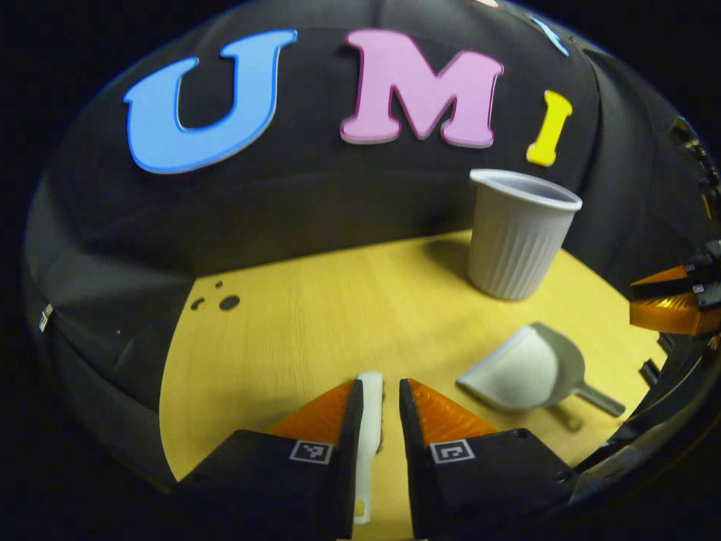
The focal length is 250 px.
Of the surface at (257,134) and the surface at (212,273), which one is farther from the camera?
the surface at (212,273)
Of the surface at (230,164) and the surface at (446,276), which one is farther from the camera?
the surface at (446,276)
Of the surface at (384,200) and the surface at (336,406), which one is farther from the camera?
the surface at (384,200)
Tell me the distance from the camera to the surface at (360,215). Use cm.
47.1 cm
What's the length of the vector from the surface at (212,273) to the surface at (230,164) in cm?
28.1 cm
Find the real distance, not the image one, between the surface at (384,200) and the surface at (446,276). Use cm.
21.4 cm
